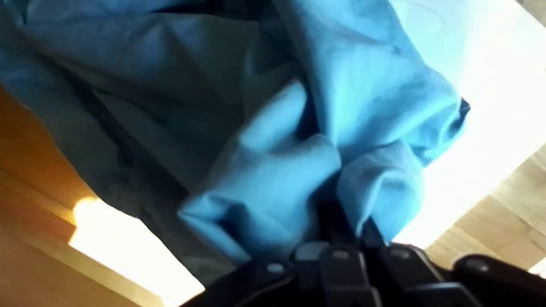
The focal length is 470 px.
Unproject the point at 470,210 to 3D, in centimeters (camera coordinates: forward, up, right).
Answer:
(44.7, -5.5, 18.6)

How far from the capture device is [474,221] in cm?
45.1

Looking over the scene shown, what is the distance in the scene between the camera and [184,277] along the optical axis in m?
0.510

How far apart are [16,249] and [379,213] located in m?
0.265

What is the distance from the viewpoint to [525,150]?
1.363 ft

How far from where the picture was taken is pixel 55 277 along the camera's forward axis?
0.320 meters

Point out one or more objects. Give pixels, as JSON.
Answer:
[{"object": "cloth", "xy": [234, 103]}]

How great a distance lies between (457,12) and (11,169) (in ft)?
1.449

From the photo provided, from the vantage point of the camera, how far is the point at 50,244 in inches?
12.55

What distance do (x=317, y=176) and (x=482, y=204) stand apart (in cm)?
34.5

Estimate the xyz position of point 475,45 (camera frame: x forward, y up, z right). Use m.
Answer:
(0.382, 0.085, 0.160)

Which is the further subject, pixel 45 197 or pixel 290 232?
pixel 45 197

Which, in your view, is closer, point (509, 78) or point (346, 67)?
point (346, 67)

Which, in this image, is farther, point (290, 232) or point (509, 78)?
point (509, 78)

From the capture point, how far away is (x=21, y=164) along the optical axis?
0.473 meters

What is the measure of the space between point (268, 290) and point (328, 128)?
0.066 metres

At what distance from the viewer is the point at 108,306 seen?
1.072 feet

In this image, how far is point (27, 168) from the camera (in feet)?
1.556
